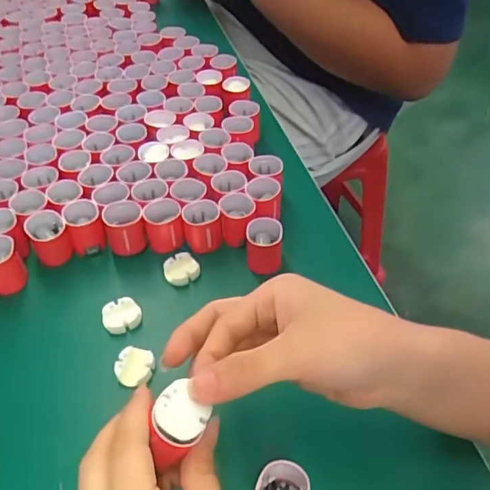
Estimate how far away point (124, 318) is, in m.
0.377
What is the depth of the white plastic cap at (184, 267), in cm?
41.4
